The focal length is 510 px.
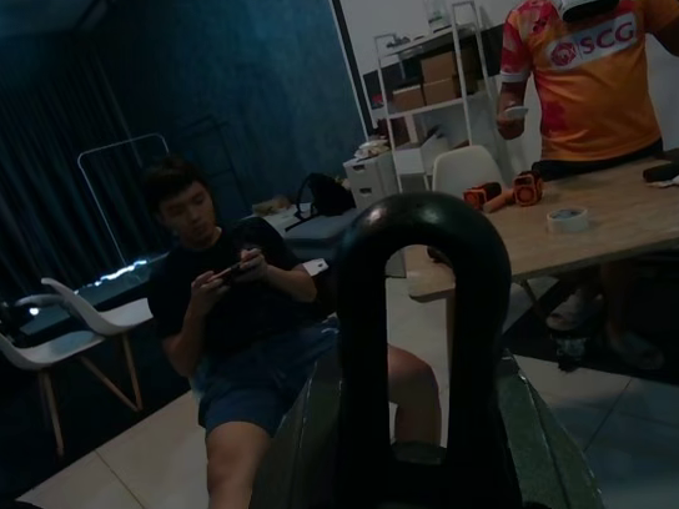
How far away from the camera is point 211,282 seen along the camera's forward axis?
47.27 inches

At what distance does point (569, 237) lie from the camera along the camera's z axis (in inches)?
40.02

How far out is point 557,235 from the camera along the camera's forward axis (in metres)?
1.045

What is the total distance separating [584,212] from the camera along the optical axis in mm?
1033

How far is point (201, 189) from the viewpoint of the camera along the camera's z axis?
1323 millimetres

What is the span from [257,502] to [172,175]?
1.297 meters

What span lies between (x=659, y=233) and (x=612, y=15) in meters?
0.725

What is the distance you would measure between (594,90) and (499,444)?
152.1 cm

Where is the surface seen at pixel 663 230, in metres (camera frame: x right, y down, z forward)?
(0.604, -0.045, 0.915)

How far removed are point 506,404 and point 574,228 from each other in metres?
1.068

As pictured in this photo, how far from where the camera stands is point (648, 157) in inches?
55.07

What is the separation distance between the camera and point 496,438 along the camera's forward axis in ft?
0.237

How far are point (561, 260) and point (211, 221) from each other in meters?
0.872

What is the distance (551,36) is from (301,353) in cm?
108.0

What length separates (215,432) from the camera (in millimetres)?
1080

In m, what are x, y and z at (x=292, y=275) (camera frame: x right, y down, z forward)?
(-0.130, 0.059, 1.437)

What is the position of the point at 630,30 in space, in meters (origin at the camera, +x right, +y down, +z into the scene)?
(0.768, -0.590, 1.309)

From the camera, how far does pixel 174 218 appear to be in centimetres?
129.8
